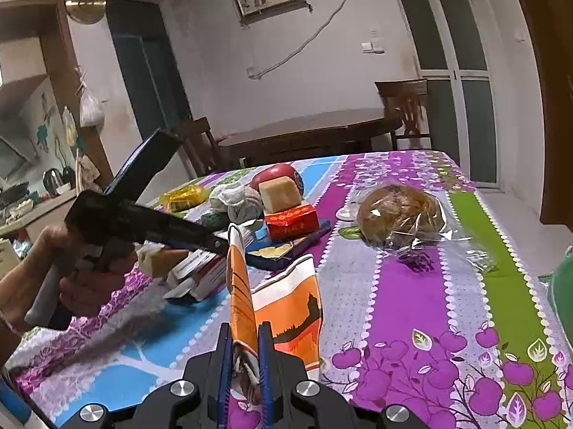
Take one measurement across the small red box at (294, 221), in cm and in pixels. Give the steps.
Actual size ≈ 5.6 cm
Endpoints: (267, 230), (317, 215)
Apparent size = sqrt((317 - 267)^2 + (230 - 215)^2) = 52 px
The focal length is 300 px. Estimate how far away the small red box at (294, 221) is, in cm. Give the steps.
Depth = focal length * actual size / apparent size = 300 * 5.6 / 52 = 32.3 cm
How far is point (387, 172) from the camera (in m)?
0.481
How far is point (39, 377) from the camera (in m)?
0.193
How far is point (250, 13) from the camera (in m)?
2.394
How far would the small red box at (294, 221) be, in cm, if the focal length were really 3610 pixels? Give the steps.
Depth = focal length * actual size / apparent size = 3610 * 5.6 / 52 = 388.8 cm
